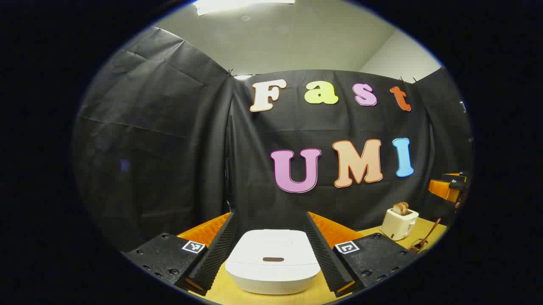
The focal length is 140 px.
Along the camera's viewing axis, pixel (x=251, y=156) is 88.6 centimeters out.
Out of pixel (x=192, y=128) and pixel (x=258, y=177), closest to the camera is pixel (x=192, y=128).
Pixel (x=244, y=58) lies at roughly 129.9 centimeters from the camera.
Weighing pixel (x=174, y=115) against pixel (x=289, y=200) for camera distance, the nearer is pixel (x=174, y=115).
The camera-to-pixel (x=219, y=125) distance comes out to 83.2 centimeters.
